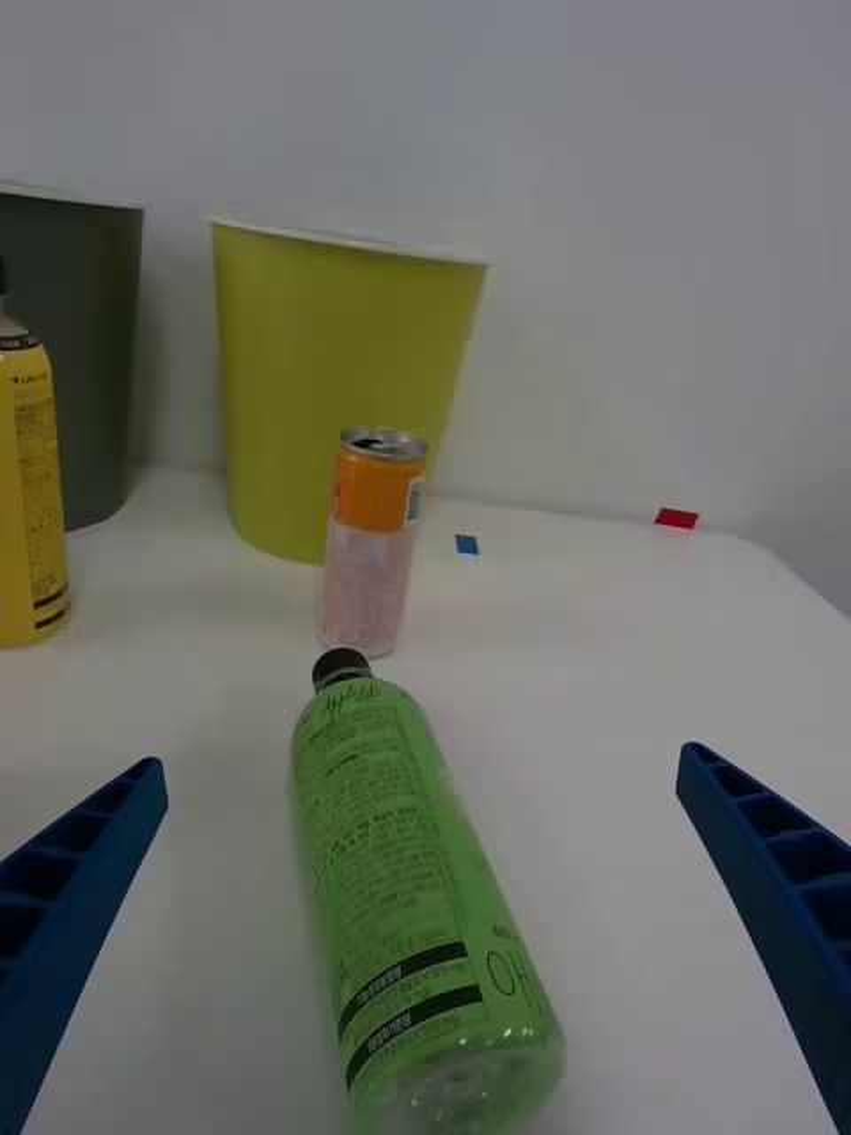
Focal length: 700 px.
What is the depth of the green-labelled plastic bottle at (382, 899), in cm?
23.8
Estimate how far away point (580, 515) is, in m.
0.726
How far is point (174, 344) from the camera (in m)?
0.618
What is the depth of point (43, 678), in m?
0.372
